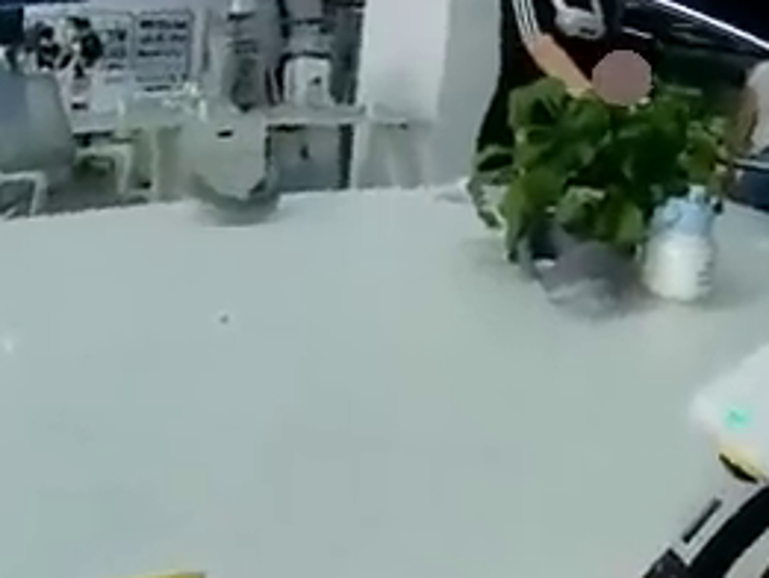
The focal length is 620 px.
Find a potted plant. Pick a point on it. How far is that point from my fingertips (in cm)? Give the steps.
Where the fingertips would meet: at (468, 522), depth ≈ 12.4 cm
Potted plant: at (587, 166), depth ≈ 80.4 cm
Ahead = object depth - fingertip depth = 80.4 - 12.4 = 68.0 cm
Right of the fingertips ≈ 14.5 cm
Down from the fingertips ≈ -20.4 cm
Total distance = sqrt(ahead^2 + right^2 + down^2) = sqrt(68.0^2 + 14.5^2 + (-20.4)^2) = 72.5 cm
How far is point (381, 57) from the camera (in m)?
3.525
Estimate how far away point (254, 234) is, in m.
0.913
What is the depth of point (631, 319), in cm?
73.6
